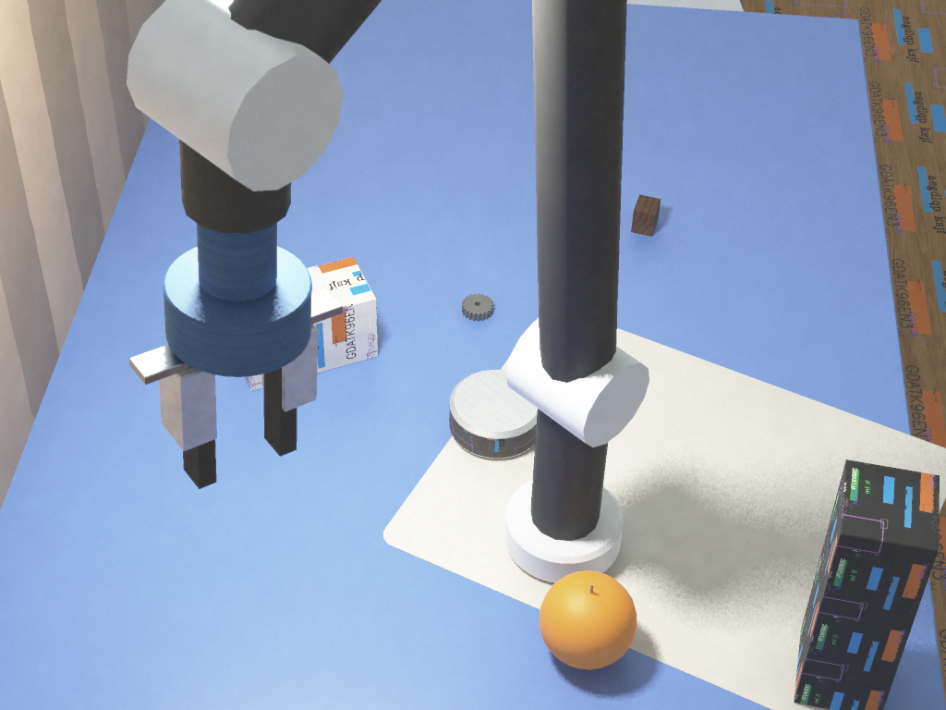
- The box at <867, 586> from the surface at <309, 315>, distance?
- 0.50m
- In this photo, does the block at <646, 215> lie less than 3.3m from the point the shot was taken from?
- yes
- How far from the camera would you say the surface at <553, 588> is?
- 1.32m
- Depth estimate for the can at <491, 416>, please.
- 1.48m
